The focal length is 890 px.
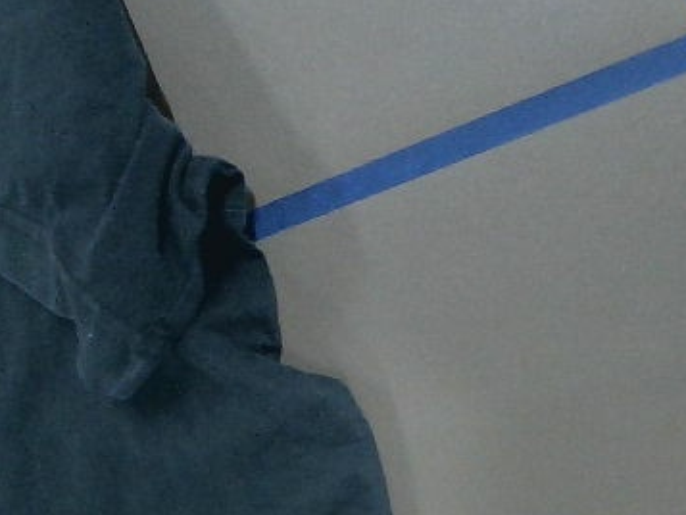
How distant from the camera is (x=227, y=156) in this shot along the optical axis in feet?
0.94

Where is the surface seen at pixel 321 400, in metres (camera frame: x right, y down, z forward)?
(-0.006, 0.043, 0.270)

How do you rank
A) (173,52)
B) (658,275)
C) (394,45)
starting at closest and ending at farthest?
(658,275), (394,45), (173,52)

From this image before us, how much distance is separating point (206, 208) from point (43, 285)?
0.225 feet

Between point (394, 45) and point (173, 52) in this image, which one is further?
point (173, 52)

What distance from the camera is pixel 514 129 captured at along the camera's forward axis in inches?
10.23

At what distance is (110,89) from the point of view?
27.1 centimetres

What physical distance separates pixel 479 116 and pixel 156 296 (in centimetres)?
10.9

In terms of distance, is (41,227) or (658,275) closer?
(658,275)

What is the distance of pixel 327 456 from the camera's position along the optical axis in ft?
0.90

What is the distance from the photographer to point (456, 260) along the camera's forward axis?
0.871 feet

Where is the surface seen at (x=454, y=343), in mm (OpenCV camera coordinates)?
(33, 26, 266)

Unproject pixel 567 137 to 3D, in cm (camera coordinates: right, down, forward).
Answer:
(6.5, -3.5, 25.5)

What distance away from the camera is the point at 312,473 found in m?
0.28

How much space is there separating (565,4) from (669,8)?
2.9 centimetres

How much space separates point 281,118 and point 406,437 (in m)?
0.11

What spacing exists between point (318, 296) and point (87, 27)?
110 mm

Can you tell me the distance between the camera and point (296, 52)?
0.918 feet

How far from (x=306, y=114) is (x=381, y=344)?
0.249ft

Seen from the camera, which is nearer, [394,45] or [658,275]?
[658,275]

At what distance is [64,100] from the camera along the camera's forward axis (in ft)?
0.91

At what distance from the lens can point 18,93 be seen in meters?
0.29

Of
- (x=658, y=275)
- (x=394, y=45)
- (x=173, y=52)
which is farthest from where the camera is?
(x=173, y=52)
